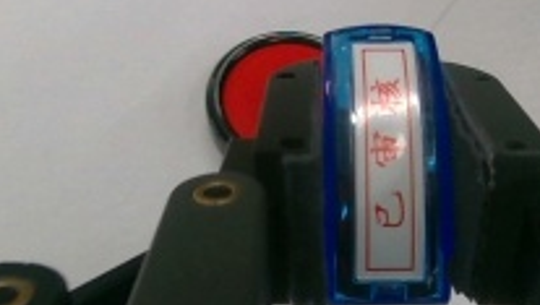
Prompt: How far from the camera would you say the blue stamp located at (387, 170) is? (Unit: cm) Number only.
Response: 9.7

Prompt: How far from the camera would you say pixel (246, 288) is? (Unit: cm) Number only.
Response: 6.3

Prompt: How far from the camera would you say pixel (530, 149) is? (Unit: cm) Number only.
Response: 8.2

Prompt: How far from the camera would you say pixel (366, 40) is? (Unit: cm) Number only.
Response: 10.9

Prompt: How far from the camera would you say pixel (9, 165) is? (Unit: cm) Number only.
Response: 22.6

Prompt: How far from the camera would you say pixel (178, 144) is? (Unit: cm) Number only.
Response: 23.3

